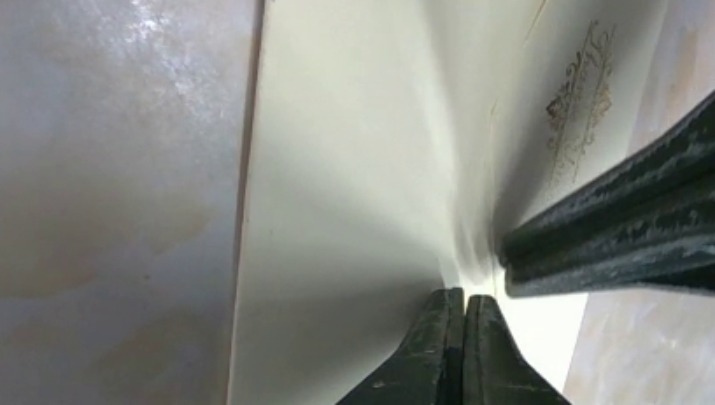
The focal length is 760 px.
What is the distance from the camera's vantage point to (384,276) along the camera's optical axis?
135mm

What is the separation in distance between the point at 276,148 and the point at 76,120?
2.8 centimetres

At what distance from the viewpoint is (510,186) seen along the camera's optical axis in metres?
0.15

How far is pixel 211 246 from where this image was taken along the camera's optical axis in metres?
0.11

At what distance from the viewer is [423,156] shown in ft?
0.43

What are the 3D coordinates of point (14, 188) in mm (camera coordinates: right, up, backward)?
(-37, 1, -87)

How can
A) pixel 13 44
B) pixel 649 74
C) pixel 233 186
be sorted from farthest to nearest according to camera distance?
pixel 649 74 > pixel 233 186 > pixel 13 44

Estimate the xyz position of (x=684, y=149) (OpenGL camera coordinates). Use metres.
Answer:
(0.055, 0.009, -0.122)

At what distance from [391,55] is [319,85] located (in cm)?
1.4

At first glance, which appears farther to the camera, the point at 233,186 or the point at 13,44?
the point at 233,186

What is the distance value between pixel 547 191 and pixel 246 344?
7.7 centimetres

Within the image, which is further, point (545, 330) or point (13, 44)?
point (545, 330)

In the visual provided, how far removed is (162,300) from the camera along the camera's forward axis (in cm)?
10.6

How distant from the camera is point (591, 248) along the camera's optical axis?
0.13 meters

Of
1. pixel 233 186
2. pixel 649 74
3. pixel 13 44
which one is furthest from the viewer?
pixel 649 74

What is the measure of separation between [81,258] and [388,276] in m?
0.06

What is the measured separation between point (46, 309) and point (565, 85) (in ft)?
0.34

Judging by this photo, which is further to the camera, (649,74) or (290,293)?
(649,74)

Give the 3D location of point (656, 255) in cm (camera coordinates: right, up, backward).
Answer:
(5.3, -0.9, -12.9)

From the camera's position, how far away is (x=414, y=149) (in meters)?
0.13

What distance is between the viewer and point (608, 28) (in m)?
0.16

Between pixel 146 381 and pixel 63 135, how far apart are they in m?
0.04

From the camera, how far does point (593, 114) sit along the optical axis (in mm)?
164
